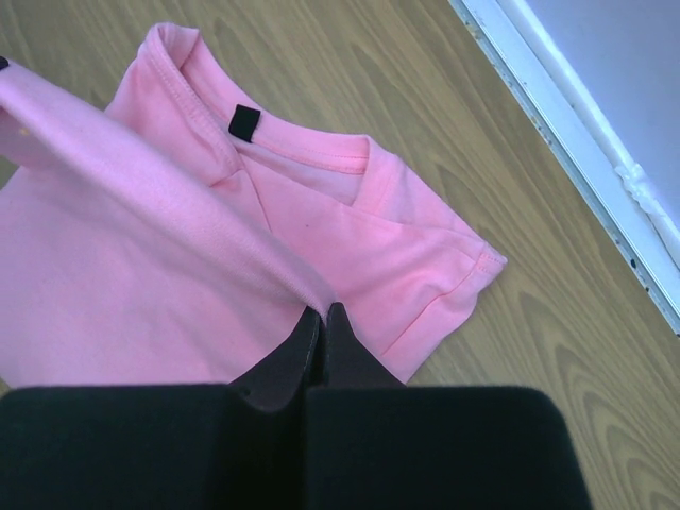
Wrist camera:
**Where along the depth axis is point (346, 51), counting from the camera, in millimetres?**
270 mm.

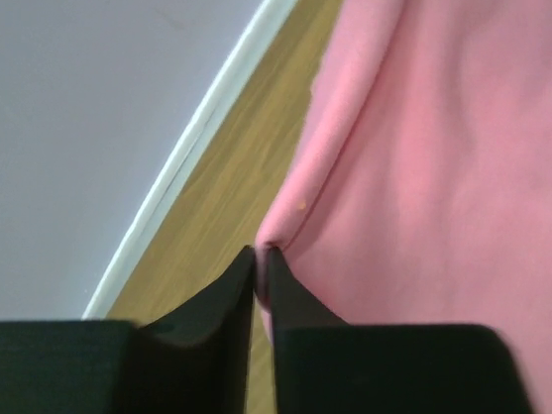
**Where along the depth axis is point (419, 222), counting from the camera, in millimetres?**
186 mm.

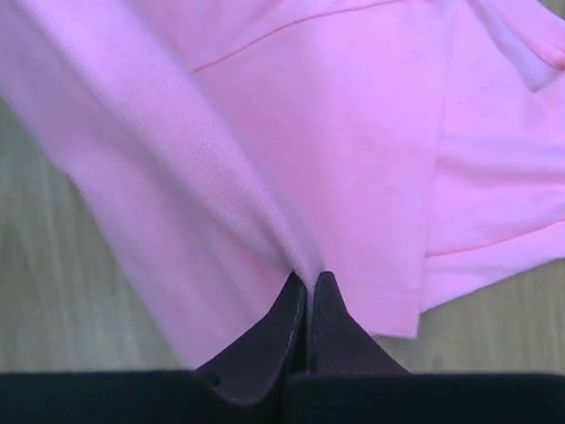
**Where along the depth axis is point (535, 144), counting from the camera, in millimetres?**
263 mm.

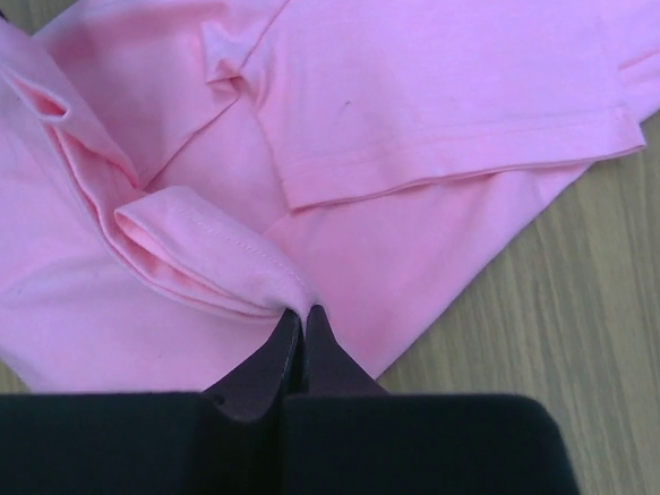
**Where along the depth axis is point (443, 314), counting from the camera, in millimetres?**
216 mm.

